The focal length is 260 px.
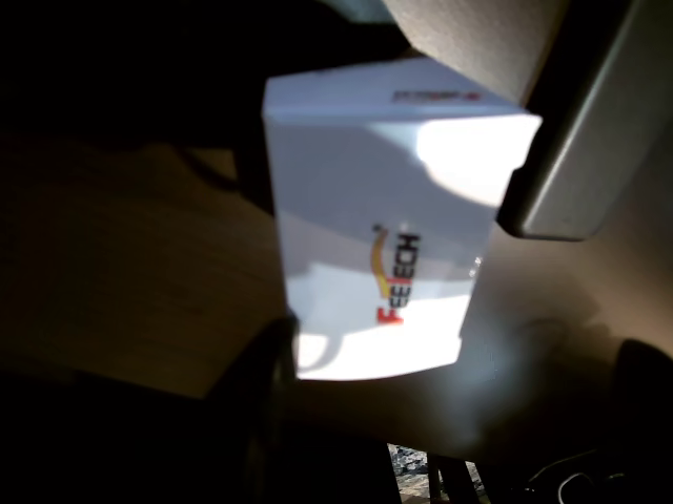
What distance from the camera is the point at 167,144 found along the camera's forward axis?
0.106 m

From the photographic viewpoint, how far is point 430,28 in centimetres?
8.7

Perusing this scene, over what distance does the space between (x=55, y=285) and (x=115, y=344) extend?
45 mm

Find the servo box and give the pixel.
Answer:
[384,232]

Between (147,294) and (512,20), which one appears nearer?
(512,20)

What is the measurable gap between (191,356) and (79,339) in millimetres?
68

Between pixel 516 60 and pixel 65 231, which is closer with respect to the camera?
pixel 516 60

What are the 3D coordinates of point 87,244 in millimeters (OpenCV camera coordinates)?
(-118, -4, 126)

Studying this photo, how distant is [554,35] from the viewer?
0.086m

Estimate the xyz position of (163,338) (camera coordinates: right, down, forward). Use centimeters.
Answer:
(-9.5, 5.0, 14.8)

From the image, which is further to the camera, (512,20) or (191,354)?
(191,354)

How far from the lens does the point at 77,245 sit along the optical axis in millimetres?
127

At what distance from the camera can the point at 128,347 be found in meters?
0.153

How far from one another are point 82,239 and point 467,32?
7.30 inches

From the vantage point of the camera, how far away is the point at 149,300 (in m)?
0.138

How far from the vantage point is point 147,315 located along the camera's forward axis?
0.142 meters

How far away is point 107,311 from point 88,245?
0.040 m

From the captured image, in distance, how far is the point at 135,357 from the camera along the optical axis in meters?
0.156
